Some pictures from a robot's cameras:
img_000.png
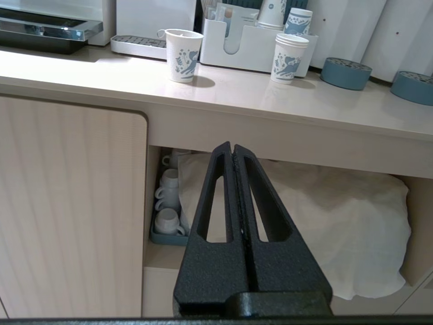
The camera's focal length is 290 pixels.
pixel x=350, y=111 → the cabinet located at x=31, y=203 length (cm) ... 71
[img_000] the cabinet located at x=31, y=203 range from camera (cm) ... 63
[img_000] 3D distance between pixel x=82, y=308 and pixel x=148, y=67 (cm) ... 73
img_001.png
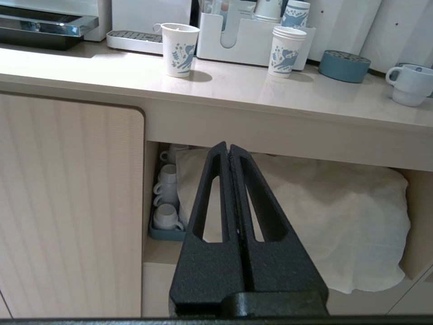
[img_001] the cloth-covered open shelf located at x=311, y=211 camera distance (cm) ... 84
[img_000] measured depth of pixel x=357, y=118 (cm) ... 59
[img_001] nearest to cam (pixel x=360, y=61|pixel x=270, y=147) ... pixel x=270, y=147
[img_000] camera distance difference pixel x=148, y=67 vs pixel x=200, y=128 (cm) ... 9
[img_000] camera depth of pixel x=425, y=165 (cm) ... 64
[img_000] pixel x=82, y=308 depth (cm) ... 87
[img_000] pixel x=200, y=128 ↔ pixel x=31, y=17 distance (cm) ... 45
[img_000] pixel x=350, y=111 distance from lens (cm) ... 63
